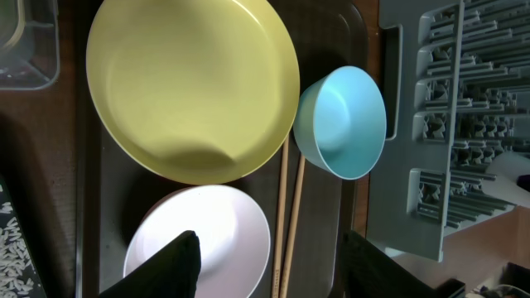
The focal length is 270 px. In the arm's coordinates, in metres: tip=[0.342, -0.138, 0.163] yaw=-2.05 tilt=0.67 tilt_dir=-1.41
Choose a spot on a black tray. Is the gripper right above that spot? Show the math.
Black tray: pixel (120, 189)
Where the gripper would land: (167, 178)
Gap right in the picture ≈ -0.033 m
Gap up in the picture ≈ -0.009 m
Picture right, in the arm's axes = (cos(yaw), sin(yaw)) = (cos(-2.05), sin(-2.05)) = (-0.461, -0.887)
Picture up, in the arm's axes = (-sin(yaw), cos(yaw)) = (0.887, -0.461)
Move = gap right × picture right + gap up × picture up = -0.033 × (-0.461, -0.887) + (-0.009) × (0.887, -0.461) = (0.007, 0.033) m
Target = tip + move = (0.342, -0.138) + (0.007, 0.033) = (0.349, -0.105) m
Distance to move = √(0.007² + 0.033²) = 0.034 m
Lined up (within 0.02 m)? 0.034 ≥ 0.02, so no
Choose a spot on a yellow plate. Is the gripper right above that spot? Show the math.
Yellow plate: pixel (192, 64)
Where the gripper would land: (167, 178)
Gap right in the picture ≈ 0.027 m
Gap up in the picture ≈ 0.098 m
Picture right, in the arm's axes = (cos(yaw), sin(yaw)) = (cos(-2.05), sin(-2.05)) = (-0.461, -0.887)
Picture up, in the arm's axes = (-sin(yaw), cos(yaw)) = (0.887, -0.461)
Move = gap right × picture right + gap up × picture up = 0.027 × (-0.461, -0.887) + 0.098 × (0.887, -0.461) = (0.074, -0.069) m
Target = tip + move = (0.342, -0.138) + (0.074, -0.069) = (0.416, -0.207) m
Distance to move = √(0.074² + (-0.069)²) = 0.101 m
Lined up (within 0.02 m)? 0.101 ≥ 0.02, so no
